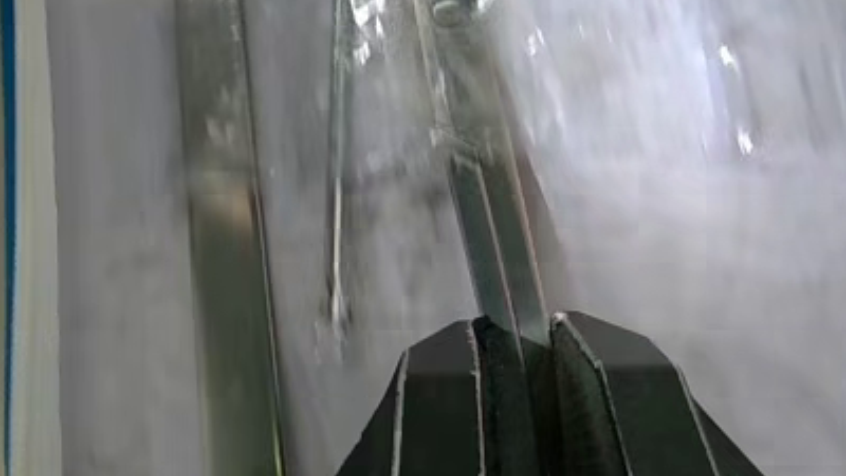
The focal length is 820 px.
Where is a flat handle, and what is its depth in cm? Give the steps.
Position in the image: (229, 320)
Edges: (184, 173), (257, 166)
Size in the image = sqrt((257 - 184)^2 + (173 - 166)^2) = 73 px
Physical size ≈ 1.0 cm
Distance from the camera = focal length * physical size / size in the image = 820 * 1.0 / 73 = 11.2 cm
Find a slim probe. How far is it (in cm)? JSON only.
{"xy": [341, 66], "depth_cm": 11.2}
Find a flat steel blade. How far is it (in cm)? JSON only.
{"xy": [462, 170], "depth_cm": 10.9}
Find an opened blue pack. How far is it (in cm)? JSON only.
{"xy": [20, 426], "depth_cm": 10.7}
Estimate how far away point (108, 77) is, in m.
0.115
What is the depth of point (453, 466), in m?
0.067
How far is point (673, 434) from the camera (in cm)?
7.0
